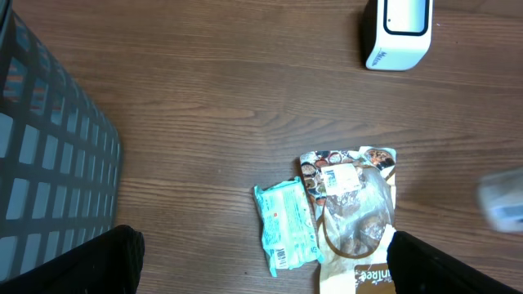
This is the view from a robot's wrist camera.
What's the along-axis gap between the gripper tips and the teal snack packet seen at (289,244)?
19.5 cm.
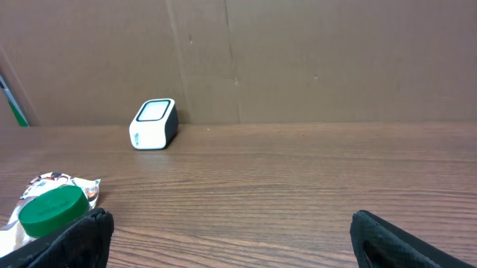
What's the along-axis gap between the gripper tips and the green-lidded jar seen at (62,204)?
15.1 cm.
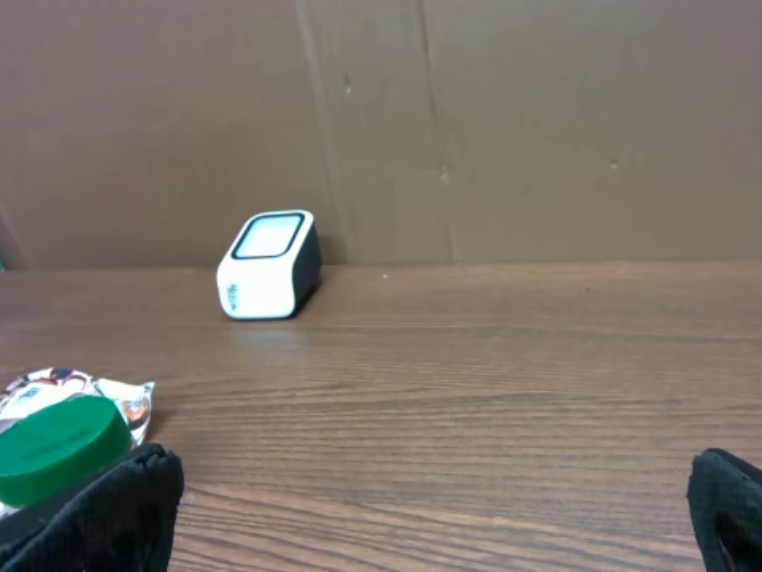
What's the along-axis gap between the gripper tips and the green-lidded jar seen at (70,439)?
14.8 cm.
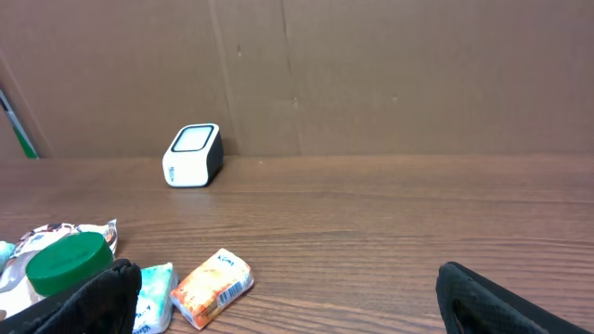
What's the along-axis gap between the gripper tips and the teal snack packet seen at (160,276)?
17.3 cm.
